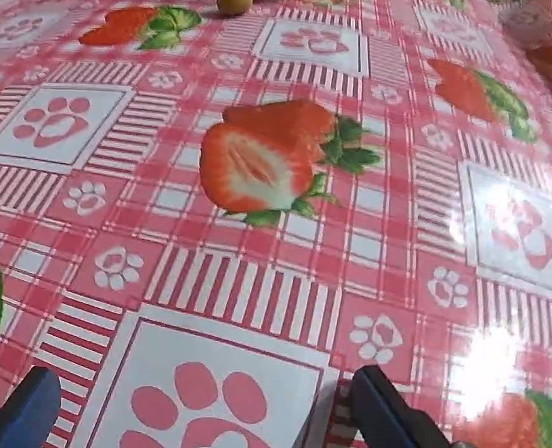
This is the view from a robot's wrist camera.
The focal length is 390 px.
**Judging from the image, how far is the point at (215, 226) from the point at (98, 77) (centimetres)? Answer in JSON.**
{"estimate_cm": 14.0}

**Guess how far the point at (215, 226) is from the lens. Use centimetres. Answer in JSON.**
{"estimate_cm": 15.1}

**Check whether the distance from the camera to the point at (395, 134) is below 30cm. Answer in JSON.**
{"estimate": true}

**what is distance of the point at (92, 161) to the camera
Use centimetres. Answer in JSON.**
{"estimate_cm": 16.7}

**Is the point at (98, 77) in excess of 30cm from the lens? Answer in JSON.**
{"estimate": false}

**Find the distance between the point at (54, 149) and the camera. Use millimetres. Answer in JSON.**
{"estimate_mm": 171}

